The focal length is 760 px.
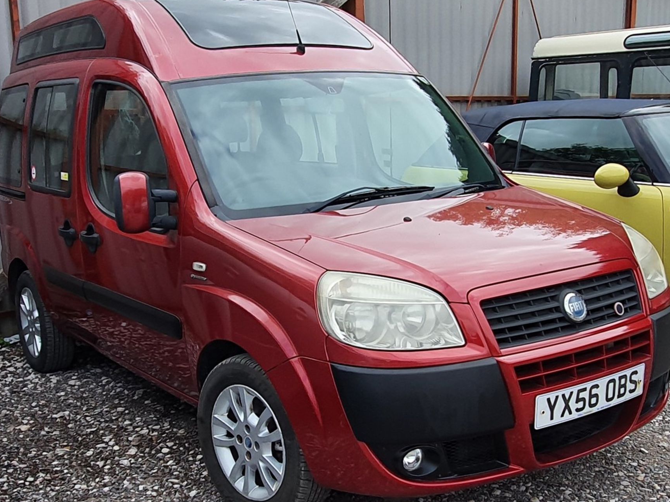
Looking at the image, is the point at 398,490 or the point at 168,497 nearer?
the point at 398,490

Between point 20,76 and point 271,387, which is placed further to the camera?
point 20,76

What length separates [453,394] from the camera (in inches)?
98.4

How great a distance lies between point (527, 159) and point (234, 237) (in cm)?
386

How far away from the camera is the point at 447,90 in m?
9.61

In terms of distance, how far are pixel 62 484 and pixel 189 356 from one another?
3.03 feet

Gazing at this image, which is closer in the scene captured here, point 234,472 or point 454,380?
point 454,380

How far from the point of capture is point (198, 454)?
3734 mm

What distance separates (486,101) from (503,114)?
12.5 feet

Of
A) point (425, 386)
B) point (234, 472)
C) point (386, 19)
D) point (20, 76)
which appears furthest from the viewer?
point (386, 19)

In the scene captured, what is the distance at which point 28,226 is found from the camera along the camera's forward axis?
15.6ft

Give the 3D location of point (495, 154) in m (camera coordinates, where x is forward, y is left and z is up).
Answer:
(6.46, -1.38, 0.82)

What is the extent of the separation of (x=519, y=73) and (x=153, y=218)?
8.49 metres

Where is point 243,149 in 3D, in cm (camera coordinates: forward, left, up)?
(333, 40, 45)

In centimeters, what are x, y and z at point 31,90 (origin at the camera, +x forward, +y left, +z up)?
(478, 191, 101)

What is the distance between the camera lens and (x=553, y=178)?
19.5ft

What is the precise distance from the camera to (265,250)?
9.32ft

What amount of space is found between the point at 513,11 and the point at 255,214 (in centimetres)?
824

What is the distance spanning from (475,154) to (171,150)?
157cm

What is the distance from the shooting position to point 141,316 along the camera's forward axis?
3609mm

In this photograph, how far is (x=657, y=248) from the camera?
5244 millimetres

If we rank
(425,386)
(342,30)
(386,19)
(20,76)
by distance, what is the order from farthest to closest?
(386,19) > (20,76) > (342,30) > (425,386)

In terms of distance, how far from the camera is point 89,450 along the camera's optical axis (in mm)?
3878
